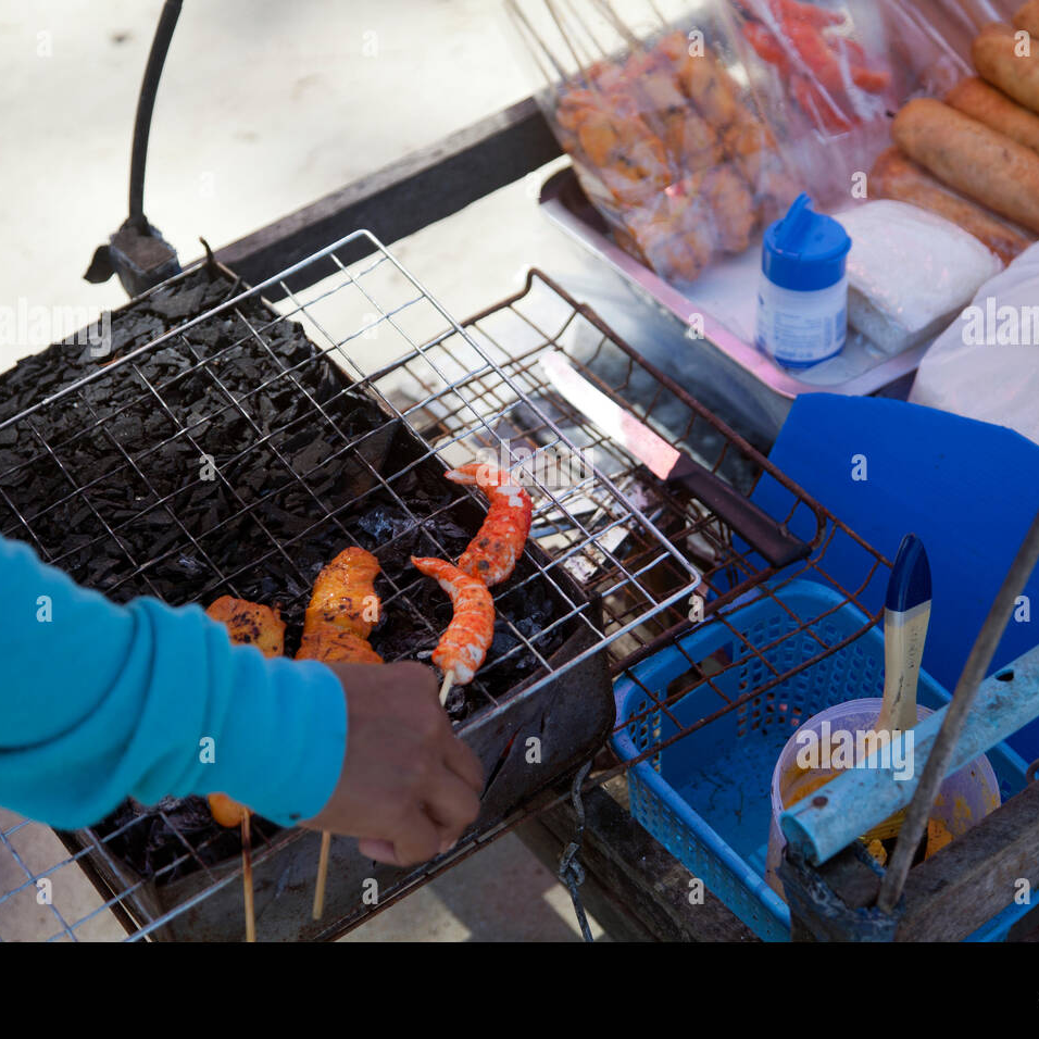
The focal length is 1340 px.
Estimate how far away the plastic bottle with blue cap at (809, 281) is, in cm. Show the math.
Edge pixels: (805, 194), (797, 369)
Physical span ≈ 11.0 cm
Span in the image = √((805 − 797)² + (369 − 194)²) = 175 px
Distance = focal length × physical span ÷ span in the image = 1340 × 11.0 ÷ 175 = 84.2 cm
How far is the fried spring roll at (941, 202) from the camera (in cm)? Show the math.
Edge pixels: (872, 166), (1014, 258)
Physical span ≈ 12.2 cm
Span in the image = √((1014 − 872)² + (258 − 166)²) = 169 px
Distance = focal length × physical span ÷ span in the image = 1340 × 12.2 ÷ 169 = 96.7 cm
